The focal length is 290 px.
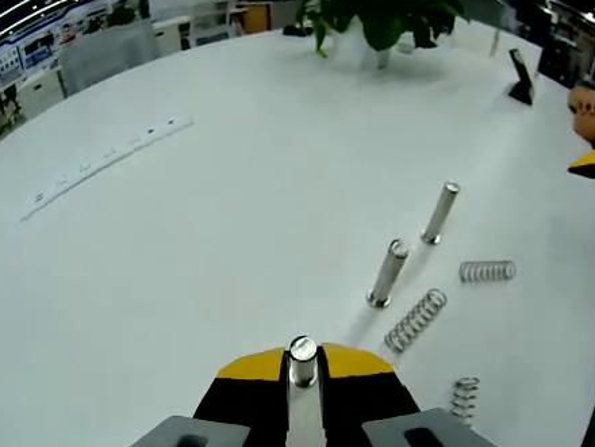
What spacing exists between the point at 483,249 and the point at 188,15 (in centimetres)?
302.5

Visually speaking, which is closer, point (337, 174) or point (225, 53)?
point (337, 174)

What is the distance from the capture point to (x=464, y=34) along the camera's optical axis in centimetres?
97.3

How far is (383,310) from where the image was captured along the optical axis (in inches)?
7.41

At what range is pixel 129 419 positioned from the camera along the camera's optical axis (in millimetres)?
129

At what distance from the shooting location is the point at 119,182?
295 millimetres

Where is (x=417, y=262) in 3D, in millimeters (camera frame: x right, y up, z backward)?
(96, -31, -216)

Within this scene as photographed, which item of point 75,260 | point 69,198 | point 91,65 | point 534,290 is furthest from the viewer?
point 91,65

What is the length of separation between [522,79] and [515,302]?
688mm

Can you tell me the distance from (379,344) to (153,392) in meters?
0.151

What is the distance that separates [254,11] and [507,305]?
4569 millimetres

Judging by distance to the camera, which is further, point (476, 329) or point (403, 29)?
point (403, 29)

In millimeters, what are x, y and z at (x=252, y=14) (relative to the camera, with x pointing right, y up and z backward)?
(-666, 3052, -3363)

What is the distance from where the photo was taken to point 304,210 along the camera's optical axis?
0.847 ft

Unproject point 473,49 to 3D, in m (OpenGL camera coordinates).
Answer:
(0.831, 0.809, -0.976)

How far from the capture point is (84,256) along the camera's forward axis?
0.716 feet

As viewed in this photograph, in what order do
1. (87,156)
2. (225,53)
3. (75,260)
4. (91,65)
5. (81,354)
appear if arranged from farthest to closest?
(91,65) → (225,53) → (87,156) → (75,260) → (81,354)

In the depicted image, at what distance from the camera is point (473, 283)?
0.649ft

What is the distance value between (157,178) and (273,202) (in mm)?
144

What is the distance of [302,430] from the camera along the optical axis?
135 mm

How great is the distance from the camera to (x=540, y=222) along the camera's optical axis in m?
0.241

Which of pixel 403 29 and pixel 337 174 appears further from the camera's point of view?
pixel 403 29

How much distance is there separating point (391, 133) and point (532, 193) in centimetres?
21.0
